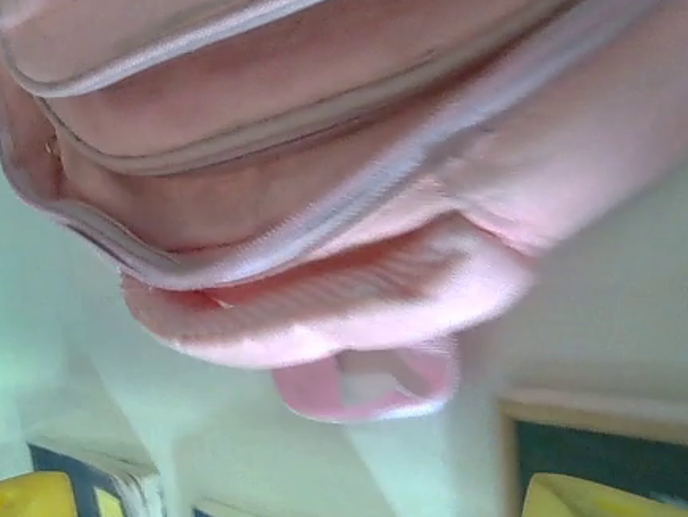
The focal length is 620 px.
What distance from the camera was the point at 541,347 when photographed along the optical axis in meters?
0.20

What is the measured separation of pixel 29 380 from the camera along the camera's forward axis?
396 mm

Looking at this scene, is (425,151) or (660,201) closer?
(425,151)

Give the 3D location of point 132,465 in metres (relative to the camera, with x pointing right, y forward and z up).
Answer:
(-0.120, 0.340, -0.118)

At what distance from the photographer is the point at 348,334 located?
171 mm

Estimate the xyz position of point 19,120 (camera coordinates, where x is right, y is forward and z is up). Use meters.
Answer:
(-0.130, 0.240, 0.056)

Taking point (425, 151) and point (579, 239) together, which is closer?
point (425, 151)

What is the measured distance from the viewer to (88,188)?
0.23 meters

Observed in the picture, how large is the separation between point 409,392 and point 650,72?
0.12m

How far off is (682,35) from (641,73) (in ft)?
0.04

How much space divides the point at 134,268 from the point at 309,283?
6.3 cm

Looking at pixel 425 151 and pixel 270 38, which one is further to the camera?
pixel 270 38

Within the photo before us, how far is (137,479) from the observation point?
1.066 feet

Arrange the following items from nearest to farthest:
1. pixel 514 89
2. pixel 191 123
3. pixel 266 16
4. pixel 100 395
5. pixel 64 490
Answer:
pixel 64 490, pixel 514 89, pixel 266 16, pixel 191 123, pixel 100 395

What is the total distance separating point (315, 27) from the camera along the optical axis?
0.18m

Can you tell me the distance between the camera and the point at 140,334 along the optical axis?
1.045 feet

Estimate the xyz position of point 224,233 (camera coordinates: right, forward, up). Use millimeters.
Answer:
(-40, 207, 8)

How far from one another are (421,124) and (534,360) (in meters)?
0.10

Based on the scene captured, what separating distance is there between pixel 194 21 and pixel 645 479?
0.18 metres

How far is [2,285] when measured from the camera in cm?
40.0

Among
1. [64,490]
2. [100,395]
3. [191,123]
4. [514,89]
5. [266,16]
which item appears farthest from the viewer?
[100,395]

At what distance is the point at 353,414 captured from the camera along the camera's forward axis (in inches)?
8.52

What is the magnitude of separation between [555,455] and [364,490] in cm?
8.8
